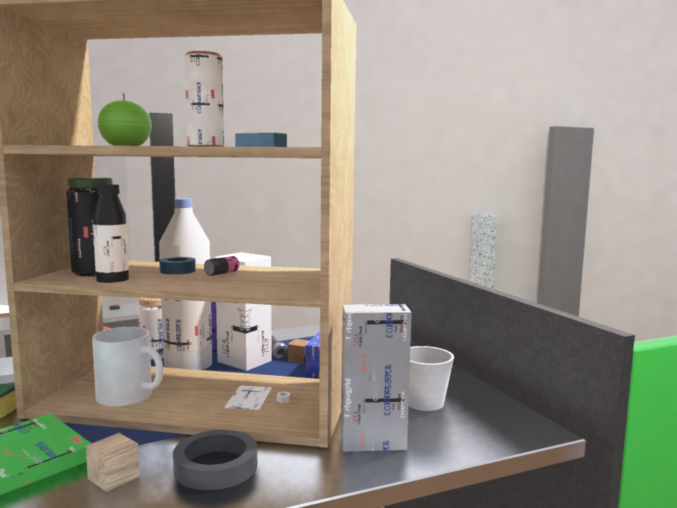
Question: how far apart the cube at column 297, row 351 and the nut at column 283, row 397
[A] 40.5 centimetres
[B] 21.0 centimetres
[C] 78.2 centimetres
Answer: [B]

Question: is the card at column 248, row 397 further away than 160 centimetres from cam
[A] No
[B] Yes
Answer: [A]

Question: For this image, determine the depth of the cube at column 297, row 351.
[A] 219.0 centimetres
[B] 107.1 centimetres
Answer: [B]

